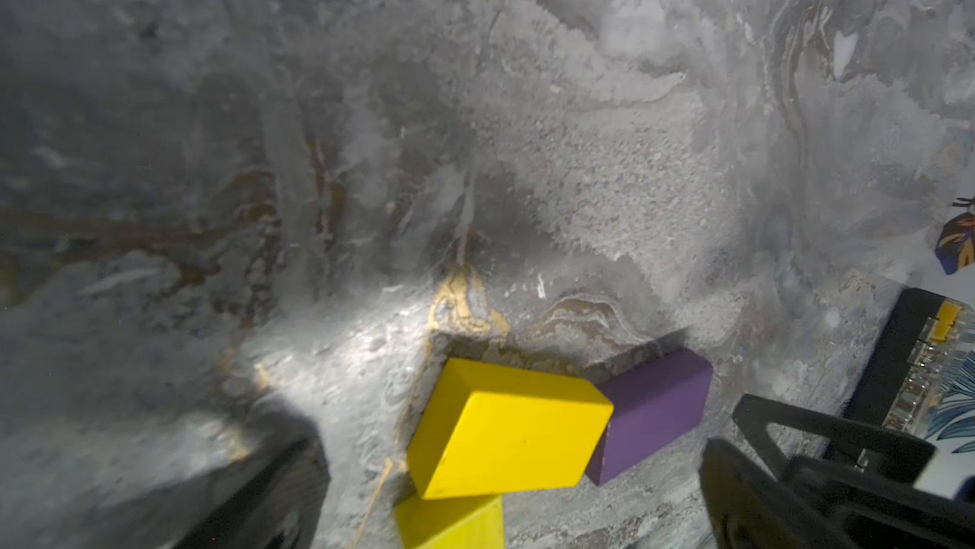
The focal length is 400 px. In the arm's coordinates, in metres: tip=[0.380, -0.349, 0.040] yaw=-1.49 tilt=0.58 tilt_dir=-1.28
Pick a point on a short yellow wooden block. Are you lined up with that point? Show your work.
Short yellow wooden block: at (507, 431)
Going straight down, the gripper lands at: (485, 428)
Error right in the image ≈ 0.007 m
Error up in the image ≈ -0.005 m
Image right, in the arm's axes = (cos(yaw), sin(yaw)) = (cos(-1.49), sin(-1.49)) = (0.081, -0.997)
Image up, in the arm's axes = (-sin(yaw), cos(yaw)) = (0.997, 0.081)
Move = error right × image right + error up × image up = 0.007 × (0.081, -0.997) + (-0.005) × (0.997, 0.081) = (-0.004, -0.007) m
New position = tip + move = (0.380, -0.349) + (-0.004, -0.007) = (0.376, -0.356) m
Distance to move = √((-0.004)² + (-0.007)²) = 0.008 m
Lined up (within 0.02 m)? 0.008 < 0.02, so yes
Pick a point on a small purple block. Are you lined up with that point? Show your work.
Small purple block: at (654, 414)
Going straight down, the gripper lands at: (485, 428)
Error right in the image ≈ 0.071 m
Error up in the image ≈ -0.030 m (measured in the arm's xy plane; from this camera angle, the point appears above the landing spot)
Image right, in the arm's axes = (cos(yaw), sin(yaw)) = (cos(-1.49), sin(-1.49)) = (0.081, -0.997)
Image up, in the arm's axes = (-sin(yaw), cos(yaw)) = (0.997, 0.081)
Move = error right × image right + error up × image up = 0.071 × (0.081, -0.997) + (-0.030) × (0.997, 0.081) = (-0.024, -0.073) m
New position = tip + move = (0.380, -0.349) + (-0.024, -0.073) = (0.356, -0.422) m
Distance to move = √((-0.024)² + (-0.073)²) = 0.077 m
Lined up (within 0.02 m)? 0.077 ≥ 0.02, so no
